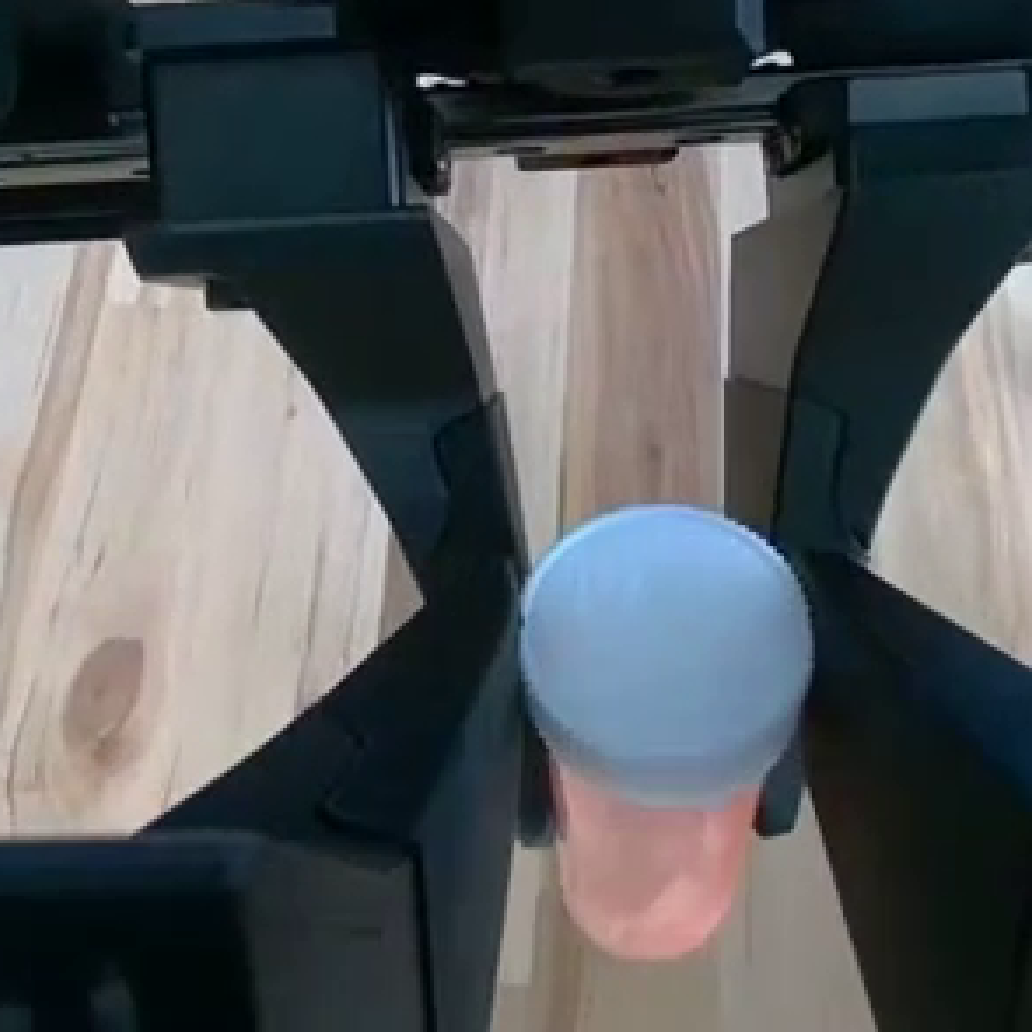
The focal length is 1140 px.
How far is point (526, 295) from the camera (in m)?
0.330
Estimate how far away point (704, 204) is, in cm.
34.7
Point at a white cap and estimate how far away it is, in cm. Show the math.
Pixel: (662, 603)
Edge pixels: (666, 505), (666, 802)
Size in pixels = 802 − 505 = 297 px
Real size ≈ 2.5 cm
Depth = focal length × real size / size in pixels = 1140 × 2.5 / 297 = 9.6 cm
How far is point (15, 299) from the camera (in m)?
0.317
